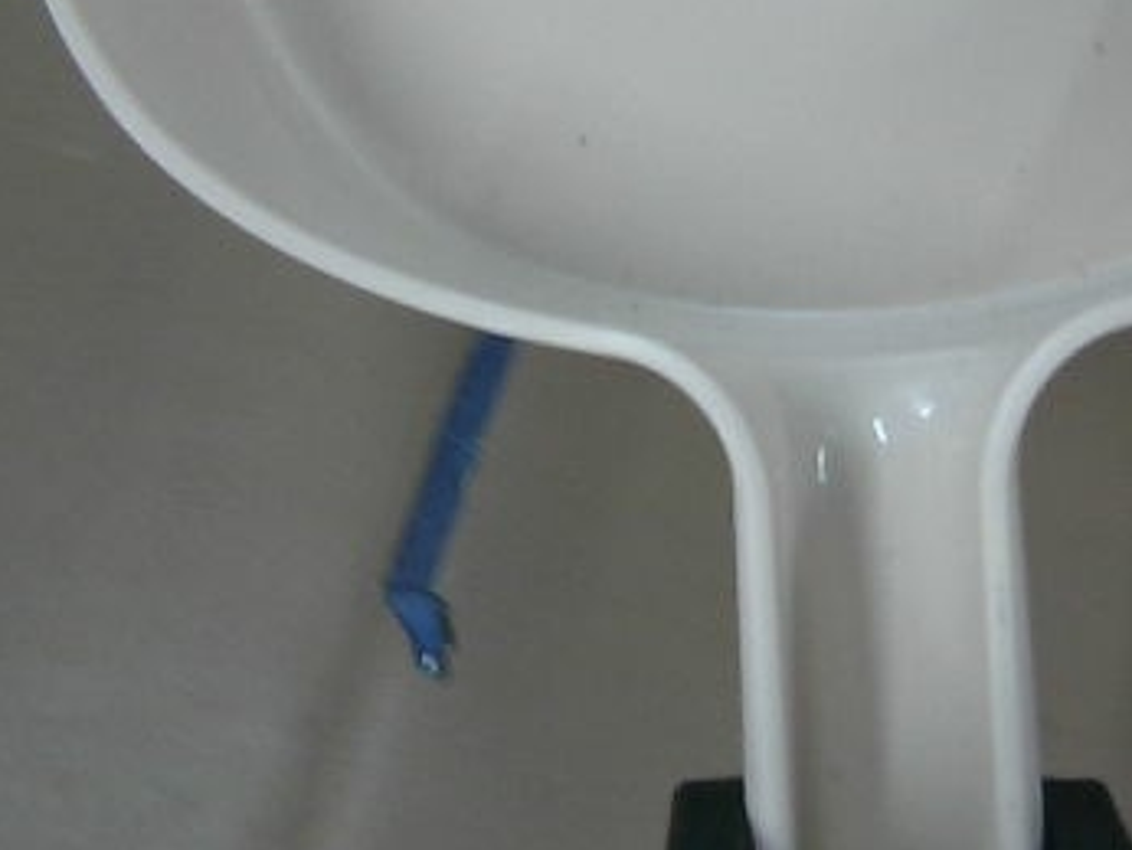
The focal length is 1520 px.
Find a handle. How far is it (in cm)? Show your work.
Location: (875, 469)
Endpoints: (749, 743), (1033, 731)
Size in pixels = sqrt((1033 - 749)^2 + (743 - 731)^2) = 284 px
Physical size ≈ 2.7 cm
Distance = focal length * physical size / size in pixels = 1520 * 2.7 / 284 = 14.5 cm
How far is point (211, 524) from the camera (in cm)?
33.0
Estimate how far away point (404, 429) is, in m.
0.334
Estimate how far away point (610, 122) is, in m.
0.225
